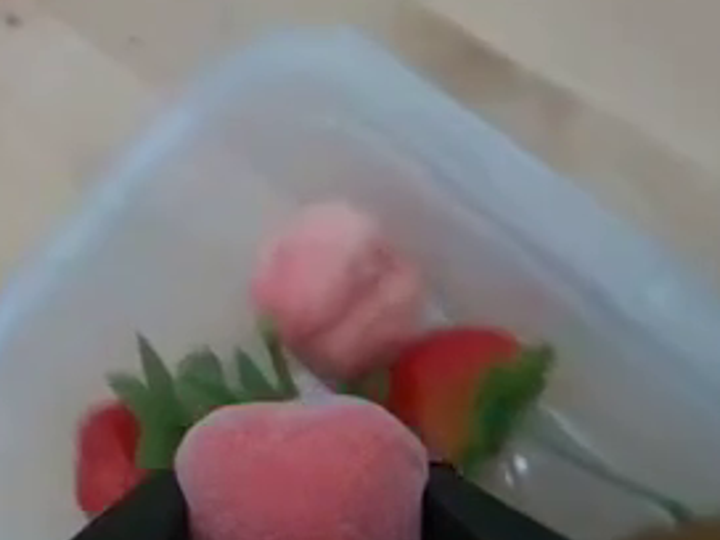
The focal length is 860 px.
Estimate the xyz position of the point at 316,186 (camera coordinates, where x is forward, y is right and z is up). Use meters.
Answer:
(0.186, -0.010, 0.018)

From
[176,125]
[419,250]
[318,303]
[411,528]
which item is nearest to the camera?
[411,528]

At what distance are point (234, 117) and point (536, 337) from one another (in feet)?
0.270

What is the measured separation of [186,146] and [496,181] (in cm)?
7.0

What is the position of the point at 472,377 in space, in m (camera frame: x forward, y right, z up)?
(0.152, 0.019, -0.019)

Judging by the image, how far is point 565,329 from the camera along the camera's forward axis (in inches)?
6.54

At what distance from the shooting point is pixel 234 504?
3.57 inches

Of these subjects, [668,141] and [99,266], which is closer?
[668,141]

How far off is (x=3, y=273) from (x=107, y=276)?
3.0 centimetres

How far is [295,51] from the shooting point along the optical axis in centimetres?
19.6

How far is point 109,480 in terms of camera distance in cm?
15.1

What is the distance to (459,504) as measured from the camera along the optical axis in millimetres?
92

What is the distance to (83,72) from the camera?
0.692 feet

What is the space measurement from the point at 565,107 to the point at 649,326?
4.5 centimetres

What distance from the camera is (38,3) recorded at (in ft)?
0.724

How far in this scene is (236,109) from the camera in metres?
0.196

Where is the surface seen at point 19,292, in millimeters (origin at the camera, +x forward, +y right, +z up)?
(201, -83, -5)

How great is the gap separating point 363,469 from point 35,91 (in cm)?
16.1

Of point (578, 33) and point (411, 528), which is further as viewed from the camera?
point (578, 33)

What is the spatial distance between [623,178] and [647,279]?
0.77 inches

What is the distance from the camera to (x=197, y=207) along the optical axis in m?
0.193

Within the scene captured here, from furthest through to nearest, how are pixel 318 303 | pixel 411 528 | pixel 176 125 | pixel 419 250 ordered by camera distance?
pixel 176 125, pixel 419 250, pixel 318 303, pixel 411 528

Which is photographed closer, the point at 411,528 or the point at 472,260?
the point at 411,528
